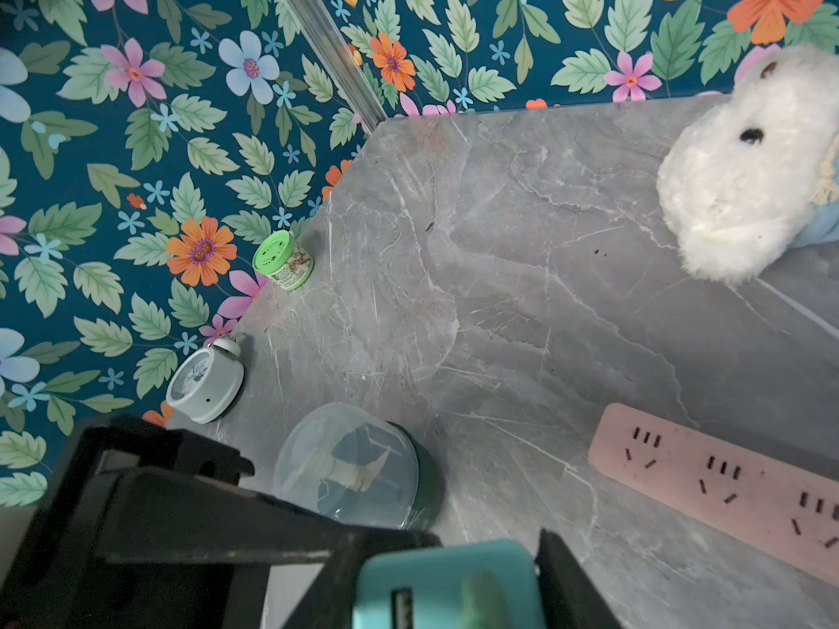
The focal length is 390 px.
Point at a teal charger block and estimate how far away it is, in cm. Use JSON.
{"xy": [409, 610], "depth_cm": 7.2}
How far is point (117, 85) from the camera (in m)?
0.488
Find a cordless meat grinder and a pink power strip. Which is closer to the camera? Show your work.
Cordless meat grinder: at (354, 472), depth ≈ 24.2 cm
Pink power strip: at (797, 507), depth ≈ 20.0 cm
Depths: 20.0 < 24.2
Closer: pink power strip
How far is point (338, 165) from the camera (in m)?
0.733
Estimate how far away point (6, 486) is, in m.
0.527
